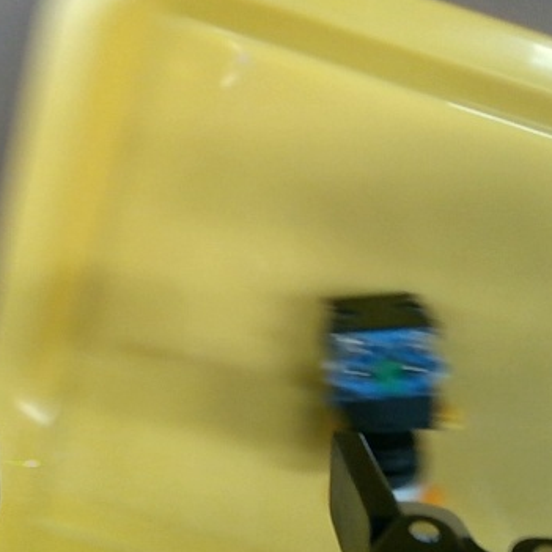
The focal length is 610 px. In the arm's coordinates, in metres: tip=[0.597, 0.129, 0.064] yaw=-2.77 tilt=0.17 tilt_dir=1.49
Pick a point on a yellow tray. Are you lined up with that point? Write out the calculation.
Yellow tray: pixel (173, 131)
Where the gripper would land: (192, 340)
Error right in the picture ≈ -0.005 m
Error up in the picture ≈ 0.078 m
Picture right, in the arm's axes = (cos(yaw), sin(yaw)) = (cos(-2.77), sin(-2.77)) = (-0.932, -0.363)
Picture up, in the arm's axes = (-sin(yaw), cos(yaw)) = (0.363, -0.932)
Move = error right × picture right + error up × picture up = -0.005 × (-0.932, -0.363) + 0.078 × (0.363, -0.932) = (0.033, -0.071) m
Target = tip + move = (0.597, 0.129) + (0.033, -0.071) = (0.630, 0.058) m
Length of the move = √(0.033² + (-0.071)²) = 0.078 m
Lined up (within 0.02 m)? 0.078 ≥ 0.02, so no
